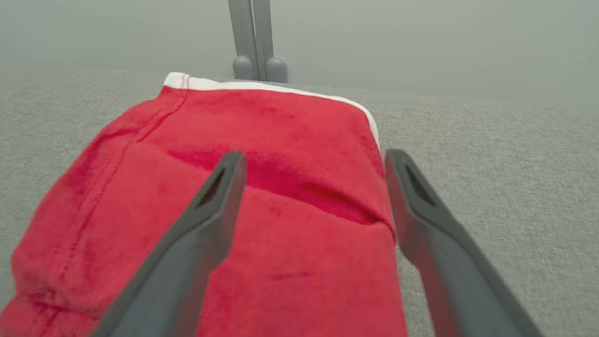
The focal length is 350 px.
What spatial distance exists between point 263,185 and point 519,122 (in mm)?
242

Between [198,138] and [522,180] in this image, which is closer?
[198,138]

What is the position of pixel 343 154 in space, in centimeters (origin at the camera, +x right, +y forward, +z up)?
(2.3, 18.0, 0.7)

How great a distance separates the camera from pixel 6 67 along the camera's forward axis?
0.392m

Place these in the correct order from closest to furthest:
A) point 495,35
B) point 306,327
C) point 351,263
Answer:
1. point 306,327
2. point 351,263
3. point 495,35

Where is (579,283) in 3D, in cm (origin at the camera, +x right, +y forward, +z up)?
(14.6, 18.2, -6.0)

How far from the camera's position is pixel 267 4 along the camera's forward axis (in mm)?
584

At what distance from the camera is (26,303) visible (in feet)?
0.424

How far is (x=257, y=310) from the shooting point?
0.127m

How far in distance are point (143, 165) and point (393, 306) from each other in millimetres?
122

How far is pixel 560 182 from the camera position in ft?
0.769

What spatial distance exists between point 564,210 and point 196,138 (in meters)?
0.227

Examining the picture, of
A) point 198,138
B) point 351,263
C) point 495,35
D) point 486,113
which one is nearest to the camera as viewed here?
point 351,263

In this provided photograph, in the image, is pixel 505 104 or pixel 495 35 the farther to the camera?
pixel 495 35

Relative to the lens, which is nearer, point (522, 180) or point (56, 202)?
point (56, 202)

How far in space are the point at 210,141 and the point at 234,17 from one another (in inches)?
20.01

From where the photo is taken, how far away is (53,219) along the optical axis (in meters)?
0.136

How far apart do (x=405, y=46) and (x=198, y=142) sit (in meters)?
0.524

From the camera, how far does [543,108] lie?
0.313m

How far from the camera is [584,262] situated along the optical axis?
19.1cm

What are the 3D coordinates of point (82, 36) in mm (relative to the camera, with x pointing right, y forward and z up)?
(-444, 682, 270)

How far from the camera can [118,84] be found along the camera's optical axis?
34.4 cm

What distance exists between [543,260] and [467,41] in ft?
1.607
